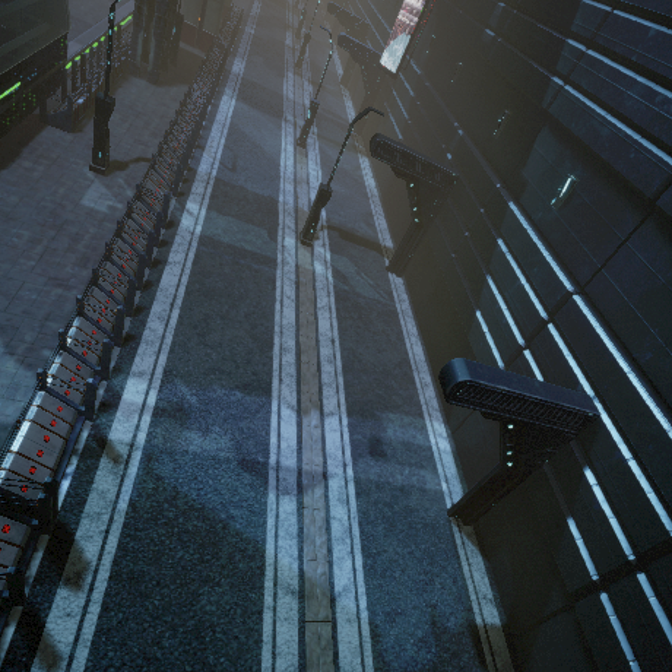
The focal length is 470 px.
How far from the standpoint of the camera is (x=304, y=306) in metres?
16.7

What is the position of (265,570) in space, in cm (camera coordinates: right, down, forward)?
(-144, 483, 926)

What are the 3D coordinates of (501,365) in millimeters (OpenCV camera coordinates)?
(4738, 892, 12909)

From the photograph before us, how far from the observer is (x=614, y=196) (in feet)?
36.2

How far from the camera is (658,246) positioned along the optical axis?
31.1 feet

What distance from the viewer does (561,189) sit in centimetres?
1283

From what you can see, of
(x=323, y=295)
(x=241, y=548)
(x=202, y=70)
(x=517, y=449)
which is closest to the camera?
(x=241, y=548)

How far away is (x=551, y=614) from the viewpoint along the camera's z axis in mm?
9249

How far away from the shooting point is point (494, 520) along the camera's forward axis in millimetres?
11622

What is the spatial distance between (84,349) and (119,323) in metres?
1.02

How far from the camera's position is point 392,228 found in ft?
81.2

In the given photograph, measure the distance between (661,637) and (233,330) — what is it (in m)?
12.4

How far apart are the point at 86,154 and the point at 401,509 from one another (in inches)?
657

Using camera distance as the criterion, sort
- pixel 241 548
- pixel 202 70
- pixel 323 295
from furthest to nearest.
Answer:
pixel 202 70, pixel 323 295, pixel 241 548

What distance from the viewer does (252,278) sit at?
55.1 feet

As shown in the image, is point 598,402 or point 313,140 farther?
point 313,140

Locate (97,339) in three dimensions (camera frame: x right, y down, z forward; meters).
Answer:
(-5.60, 0.17, 11.64)

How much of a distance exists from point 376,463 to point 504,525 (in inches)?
146

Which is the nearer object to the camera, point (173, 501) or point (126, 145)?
point (173, 501)

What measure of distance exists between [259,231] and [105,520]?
12935mm

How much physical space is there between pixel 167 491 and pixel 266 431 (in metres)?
2.89

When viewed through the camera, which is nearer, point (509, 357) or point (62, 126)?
point (509, 357)

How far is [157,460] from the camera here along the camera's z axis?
1028 centimetres
